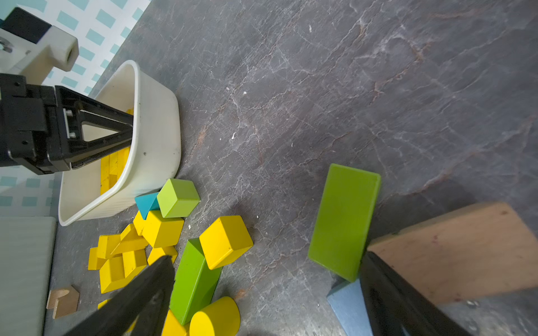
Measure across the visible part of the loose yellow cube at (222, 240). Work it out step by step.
Real span ≈ 4.1 cm
Edge pixels: (203, 250), (247, 230)
Span in the image = √((247 - 203)² + (250 - 230)²) = 48 px
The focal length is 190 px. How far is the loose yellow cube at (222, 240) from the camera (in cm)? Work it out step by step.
Distance = focal length × real span / span in the image = 190 × 4.1 / 48 = 16.2 cm
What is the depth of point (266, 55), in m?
0.205
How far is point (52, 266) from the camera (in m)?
0.474
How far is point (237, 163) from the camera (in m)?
0.200
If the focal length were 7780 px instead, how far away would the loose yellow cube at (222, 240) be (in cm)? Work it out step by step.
Distance = focal length × real span / span in the image = 7780 × 4.1 / 48 = 664.5 cm
